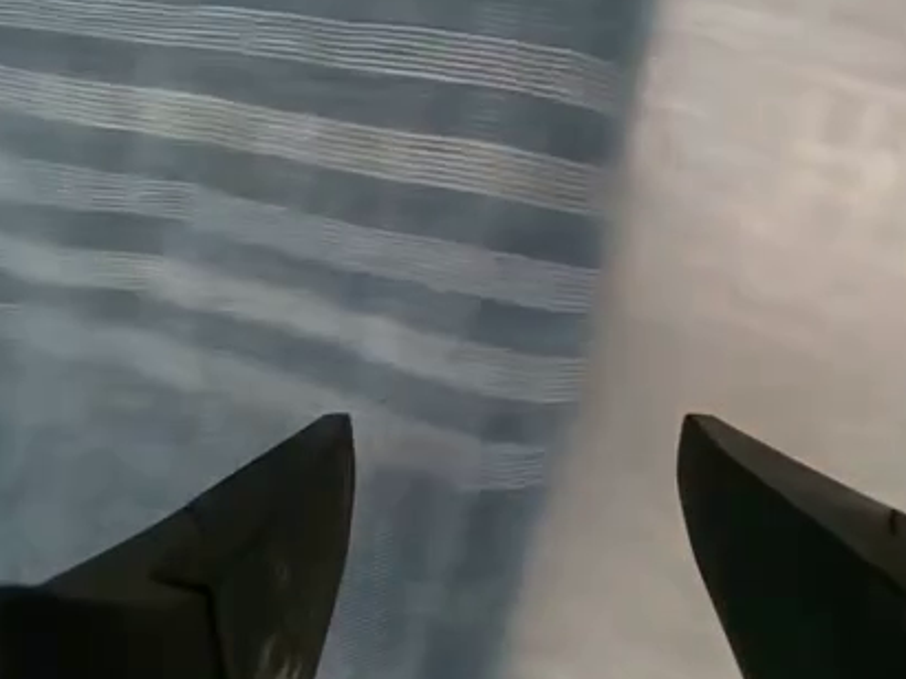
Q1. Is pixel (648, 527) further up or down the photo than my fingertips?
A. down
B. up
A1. A.

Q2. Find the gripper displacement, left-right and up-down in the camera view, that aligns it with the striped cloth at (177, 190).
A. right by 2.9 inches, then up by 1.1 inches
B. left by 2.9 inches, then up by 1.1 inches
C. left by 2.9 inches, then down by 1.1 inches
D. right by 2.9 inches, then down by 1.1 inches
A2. B.

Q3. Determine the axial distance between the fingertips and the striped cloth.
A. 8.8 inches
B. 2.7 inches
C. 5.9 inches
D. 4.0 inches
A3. B.

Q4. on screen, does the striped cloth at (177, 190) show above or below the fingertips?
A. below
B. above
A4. B.

